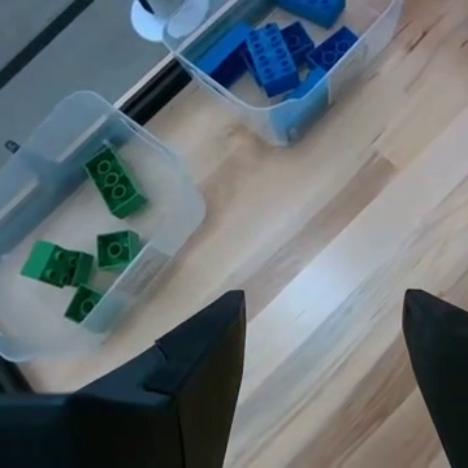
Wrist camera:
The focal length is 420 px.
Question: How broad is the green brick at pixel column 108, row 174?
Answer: The physical width of the green brick at pixel column 108, row 174 comes out to 3.2 centimetres.

